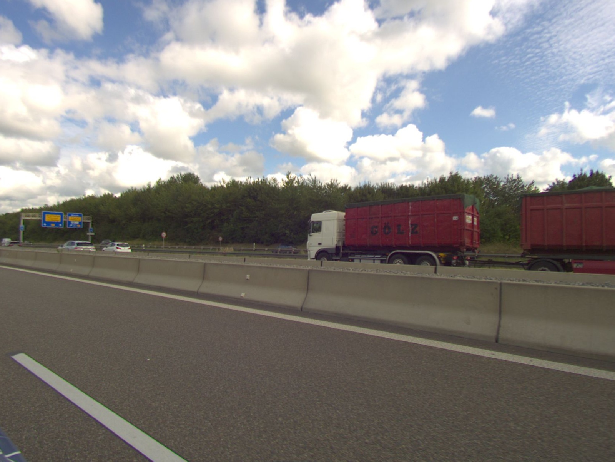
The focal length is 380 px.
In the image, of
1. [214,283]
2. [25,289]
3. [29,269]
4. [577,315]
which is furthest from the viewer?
[29,269]

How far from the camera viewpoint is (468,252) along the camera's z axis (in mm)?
18904

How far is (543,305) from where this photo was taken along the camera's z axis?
5.30 metres

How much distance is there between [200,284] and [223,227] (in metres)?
69.9

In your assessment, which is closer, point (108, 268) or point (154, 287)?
point (154, 287)

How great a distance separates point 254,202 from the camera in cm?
7299

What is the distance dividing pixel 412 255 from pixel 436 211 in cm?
246

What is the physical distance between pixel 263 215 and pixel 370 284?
60.5 metres

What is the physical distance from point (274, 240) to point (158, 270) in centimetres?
5409

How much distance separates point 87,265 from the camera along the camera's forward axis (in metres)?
14.5

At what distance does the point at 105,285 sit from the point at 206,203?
67201 millimetres

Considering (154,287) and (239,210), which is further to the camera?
(239,210)

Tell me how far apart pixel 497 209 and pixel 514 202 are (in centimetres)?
123

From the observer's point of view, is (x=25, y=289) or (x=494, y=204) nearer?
(x=25, y=289)

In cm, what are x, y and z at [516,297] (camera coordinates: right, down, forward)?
(287, 89, 548)

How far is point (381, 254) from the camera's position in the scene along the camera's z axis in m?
21.0

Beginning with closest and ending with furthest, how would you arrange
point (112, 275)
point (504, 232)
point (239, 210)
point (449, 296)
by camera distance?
point (449, 296)
point (112, 275)
point (504, 232)
point (239, 210)

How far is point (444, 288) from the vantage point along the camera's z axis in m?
6.10

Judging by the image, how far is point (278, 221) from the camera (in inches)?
2537

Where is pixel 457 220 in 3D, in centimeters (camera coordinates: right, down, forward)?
(702, -51, 1841)

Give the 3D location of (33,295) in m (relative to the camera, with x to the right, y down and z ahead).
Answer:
(-7.46, 1.71, 10.04)

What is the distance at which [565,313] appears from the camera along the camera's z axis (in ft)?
17.0

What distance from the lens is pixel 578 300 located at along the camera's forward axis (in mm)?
5074
